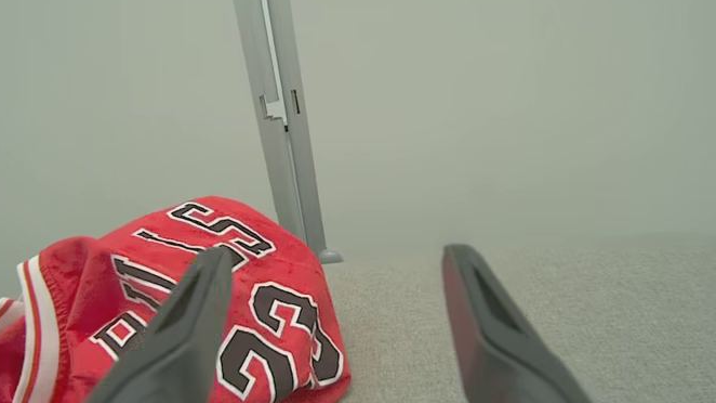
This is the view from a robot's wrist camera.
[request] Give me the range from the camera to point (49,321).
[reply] 11.2 inches
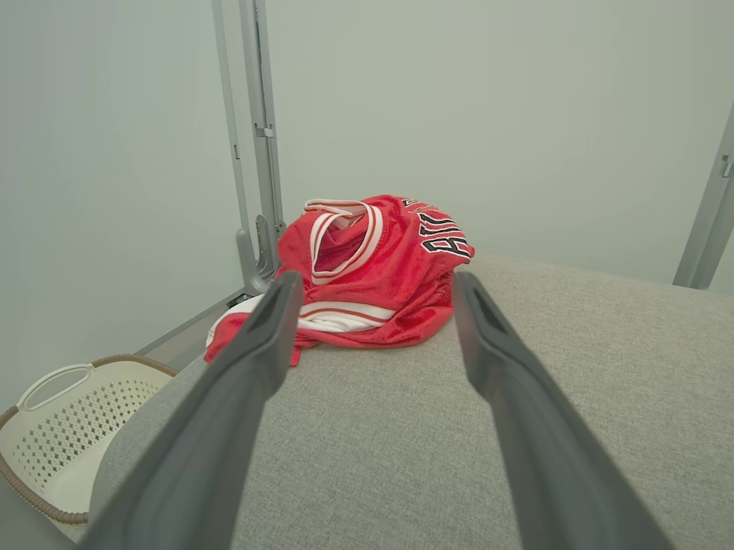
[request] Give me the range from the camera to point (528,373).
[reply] 2.9 inches
